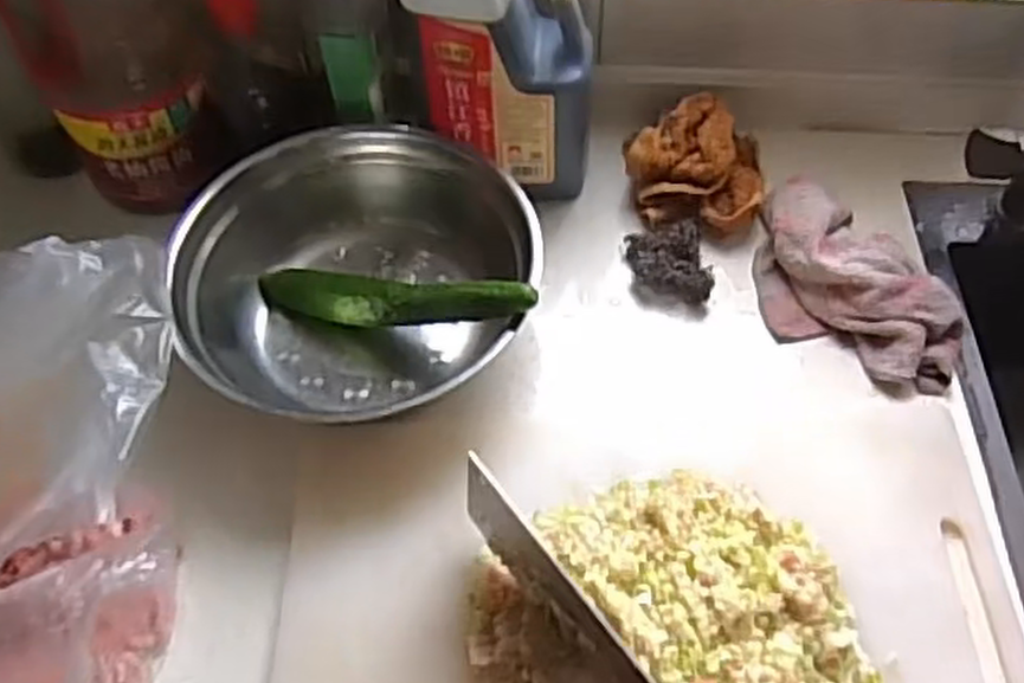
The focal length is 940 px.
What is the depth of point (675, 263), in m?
0.752
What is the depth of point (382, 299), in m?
0.671
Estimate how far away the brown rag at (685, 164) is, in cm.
80.4
